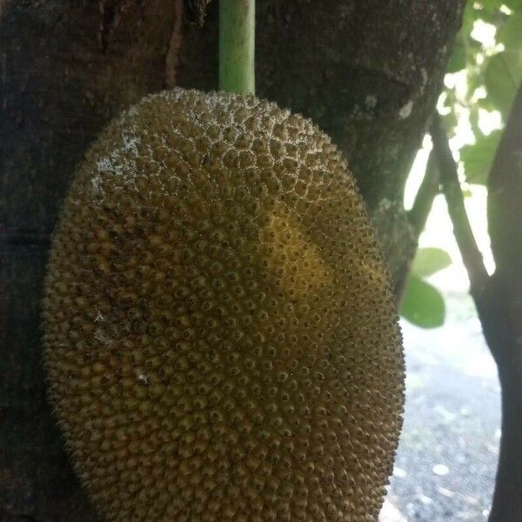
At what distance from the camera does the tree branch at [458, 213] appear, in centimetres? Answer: 155.6 centimetres
